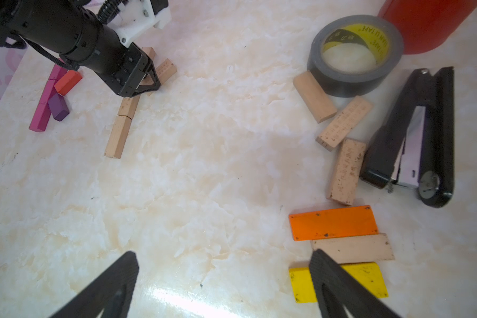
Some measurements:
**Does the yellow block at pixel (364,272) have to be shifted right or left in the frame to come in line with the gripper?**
left

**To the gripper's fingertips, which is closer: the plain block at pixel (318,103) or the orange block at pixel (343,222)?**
orange block

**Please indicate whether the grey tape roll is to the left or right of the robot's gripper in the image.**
right

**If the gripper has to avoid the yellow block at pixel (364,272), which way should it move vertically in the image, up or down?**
up

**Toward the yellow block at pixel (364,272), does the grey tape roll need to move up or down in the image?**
down

